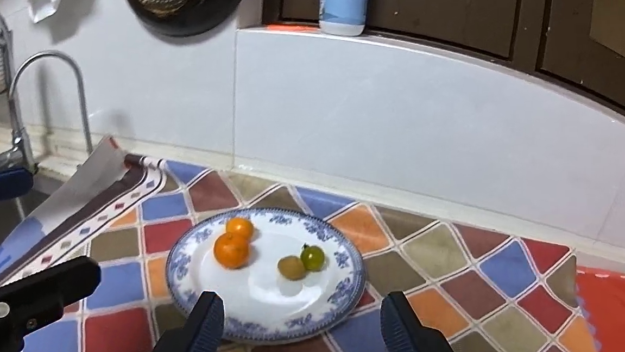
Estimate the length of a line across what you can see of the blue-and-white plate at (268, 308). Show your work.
Real span ≈ 21.6 cm
Edges: (166, 275), (365, 275)
Span in pixels = 365 − 166 = 199 px
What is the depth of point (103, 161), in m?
0.479
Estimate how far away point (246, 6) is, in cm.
40.0
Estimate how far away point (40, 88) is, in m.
0.557
